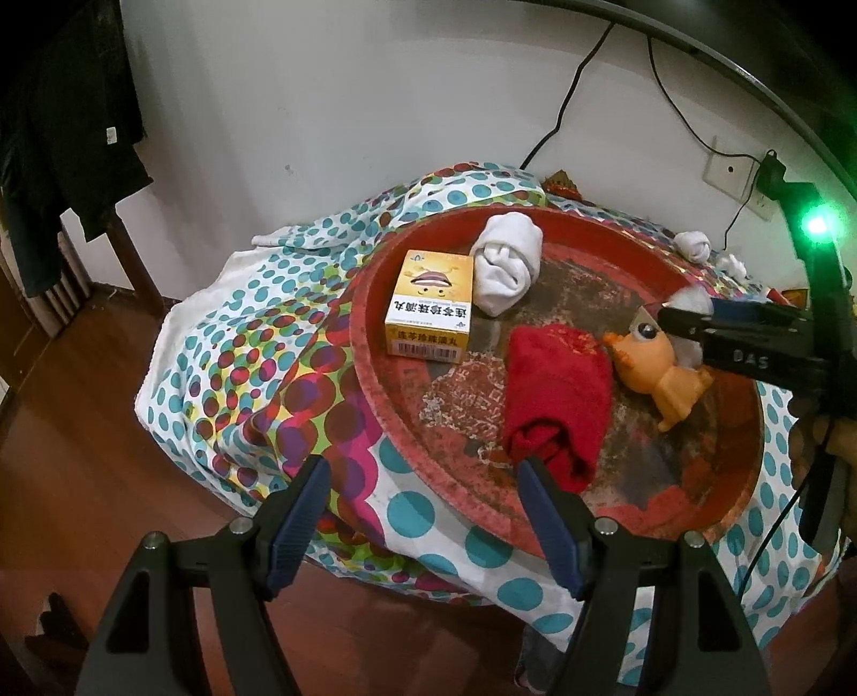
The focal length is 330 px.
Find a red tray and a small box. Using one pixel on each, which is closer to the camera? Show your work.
Red tray: pixel (691, 477), depth ≈ 15.5 cm
Small box: pixel (427, 325), depth ≈ 18.9 cm
Compare the depths: 15.5 < 18.9
Closer to the camera: red tray
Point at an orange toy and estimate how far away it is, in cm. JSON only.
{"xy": [644, 356], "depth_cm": 17.0}
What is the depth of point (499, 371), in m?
0.207
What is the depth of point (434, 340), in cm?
19.4
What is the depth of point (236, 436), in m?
0.231
